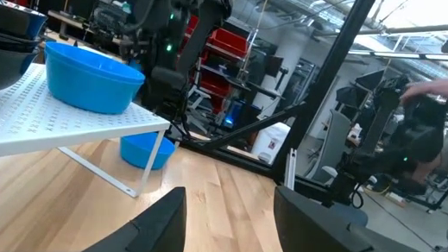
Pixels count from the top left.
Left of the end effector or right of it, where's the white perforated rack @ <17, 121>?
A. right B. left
B. left
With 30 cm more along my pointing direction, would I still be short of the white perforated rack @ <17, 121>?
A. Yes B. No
B. No
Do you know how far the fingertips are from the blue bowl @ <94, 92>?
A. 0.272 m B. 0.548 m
A. 0.272 m
